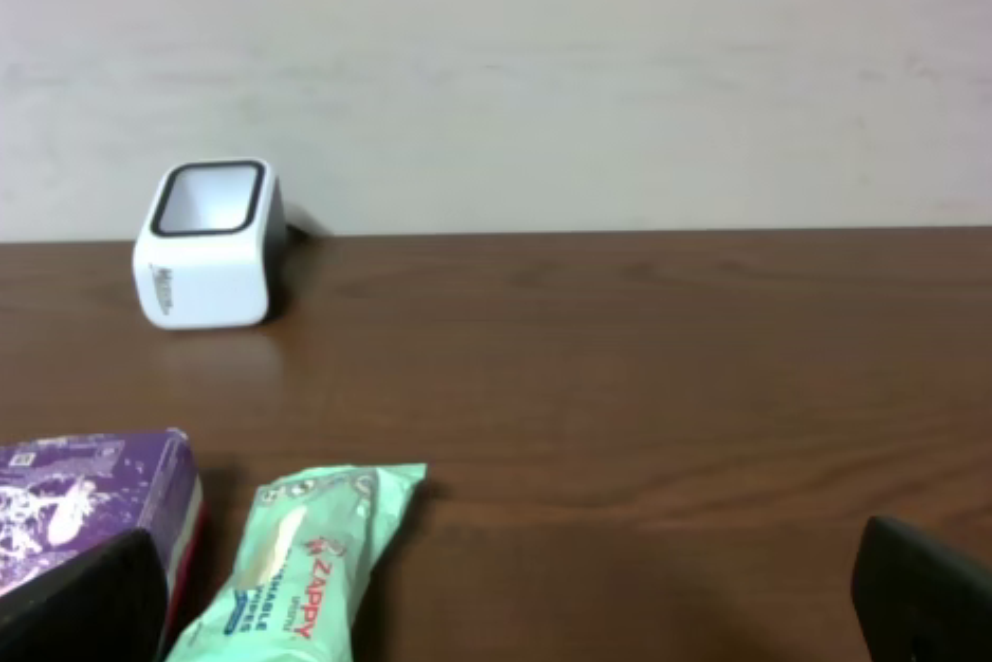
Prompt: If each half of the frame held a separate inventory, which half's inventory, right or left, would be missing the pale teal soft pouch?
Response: right

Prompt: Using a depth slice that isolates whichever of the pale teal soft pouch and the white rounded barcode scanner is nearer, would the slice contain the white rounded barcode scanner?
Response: no

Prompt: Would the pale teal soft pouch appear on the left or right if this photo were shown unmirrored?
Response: left

